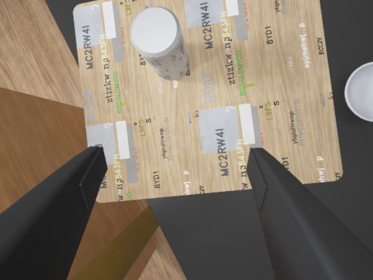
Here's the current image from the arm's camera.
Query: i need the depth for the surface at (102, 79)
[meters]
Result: About 0.43 m.
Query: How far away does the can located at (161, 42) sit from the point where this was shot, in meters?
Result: Estimated at 0.29 m.
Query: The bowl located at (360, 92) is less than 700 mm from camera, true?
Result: yes
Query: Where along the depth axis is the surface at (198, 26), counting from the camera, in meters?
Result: Its depth is about 0.41 m.
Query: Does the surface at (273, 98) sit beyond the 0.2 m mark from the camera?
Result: yes
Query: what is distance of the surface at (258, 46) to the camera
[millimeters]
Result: It's about 397 mm away.
